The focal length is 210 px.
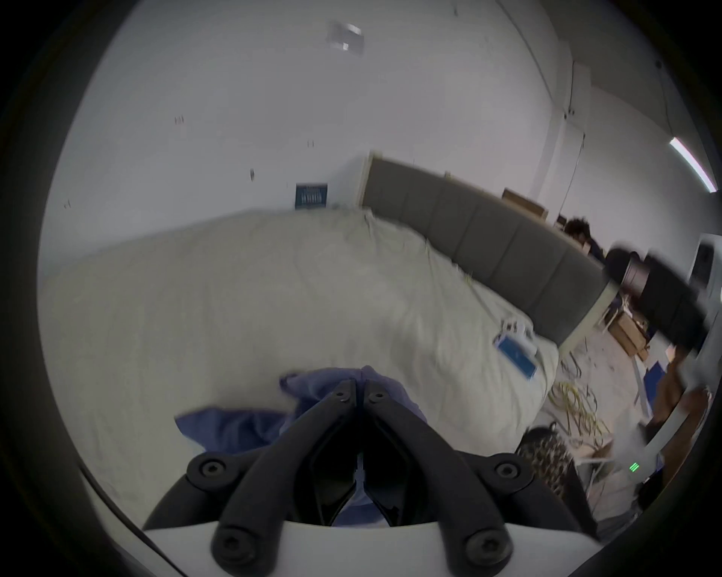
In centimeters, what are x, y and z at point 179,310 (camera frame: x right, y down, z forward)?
(-39.2, 4.5, 34.8)

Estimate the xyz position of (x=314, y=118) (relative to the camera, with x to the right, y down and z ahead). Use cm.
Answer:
(-22.1, -80.4, 77.5)

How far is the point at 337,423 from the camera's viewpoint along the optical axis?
7.2 centimetres

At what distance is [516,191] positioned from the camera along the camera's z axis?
2.43 metres

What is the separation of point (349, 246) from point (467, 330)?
1.449ft

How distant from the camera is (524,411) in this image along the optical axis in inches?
12.95

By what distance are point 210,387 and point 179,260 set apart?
0.43 metres

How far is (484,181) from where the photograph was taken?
192.3 cm

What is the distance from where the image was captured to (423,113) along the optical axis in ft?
3.42

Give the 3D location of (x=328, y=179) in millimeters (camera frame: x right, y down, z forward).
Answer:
(-178, -588, 1033)

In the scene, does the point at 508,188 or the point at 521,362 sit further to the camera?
the point at 508,188

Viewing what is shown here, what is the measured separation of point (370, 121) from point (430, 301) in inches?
40.64

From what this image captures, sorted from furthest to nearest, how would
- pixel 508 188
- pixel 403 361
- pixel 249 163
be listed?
1. pixel 508 188
2. pixel 249 163
3. pixel 403 361

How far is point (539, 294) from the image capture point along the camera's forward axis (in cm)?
48.1

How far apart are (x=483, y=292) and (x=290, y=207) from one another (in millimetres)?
957

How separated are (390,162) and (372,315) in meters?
0.78

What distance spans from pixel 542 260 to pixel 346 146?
1.03 metres

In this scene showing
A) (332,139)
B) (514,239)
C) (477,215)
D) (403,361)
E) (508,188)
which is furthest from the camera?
(508,188)

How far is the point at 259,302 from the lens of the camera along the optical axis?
42.9 centimetres

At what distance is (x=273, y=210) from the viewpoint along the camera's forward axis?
0.94m

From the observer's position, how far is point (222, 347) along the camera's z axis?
0.32 meters

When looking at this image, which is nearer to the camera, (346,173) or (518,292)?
(518,292)

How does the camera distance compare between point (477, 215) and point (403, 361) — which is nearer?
point (403, 361)
